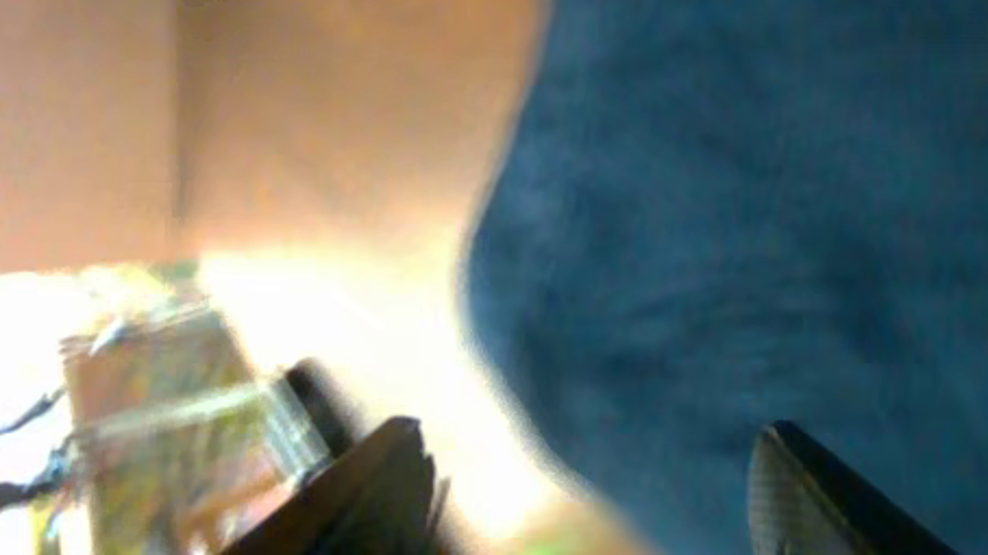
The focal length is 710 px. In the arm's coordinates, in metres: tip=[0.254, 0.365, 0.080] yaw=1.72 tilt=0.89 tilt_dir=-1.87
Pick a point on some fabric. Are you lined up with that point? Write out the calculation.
Fabric: pixel (886, 216)
Going straight down, the gripper lands at: (890, 334)
Gap right in the picture ≈ -0.002 m
Gap up in the picture ≈ 0.027 m
Picture right, in the arm's axes = (cos(yaw), sin(yaw)) = (cos(1.72), sin(1.72)) = (-0.149, 0.989)
Picture up, in the arm's axes = (-sin(yaw), cos(yaw)) = (-0.989, -0.149)
Move = gap right × picture right + gap up × picture up = -0.002 × (-0.149, 0.989) + 0.027 × (-0.989, -0.149) = (-0.026, -0.006) m
New position = tip + move = (0.254, 0.365) + (-0.026, -0.006) = (0.228, 0.359) m
Length of the move = √((-0.026)² + (-0.006)²) = 0.027 m
Lined up (within 0.02 m)? 0.027 ≥ 0.02, so no
